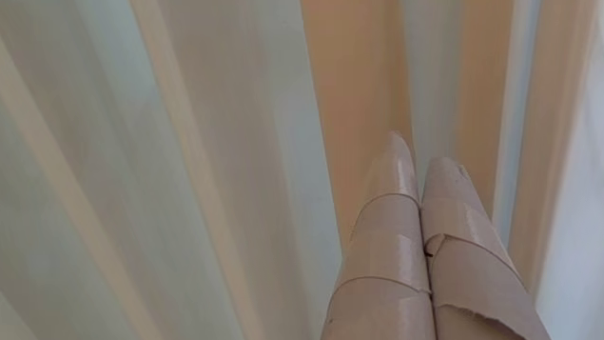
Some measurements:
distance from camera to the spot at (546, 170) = 544mm
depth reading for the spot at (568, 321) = 740mm
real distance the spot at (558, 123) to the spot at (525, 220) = 118mm
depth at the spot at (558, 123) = 510mm
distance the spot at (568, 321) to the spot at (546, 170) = 296mm
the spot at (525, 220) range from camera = 589mm
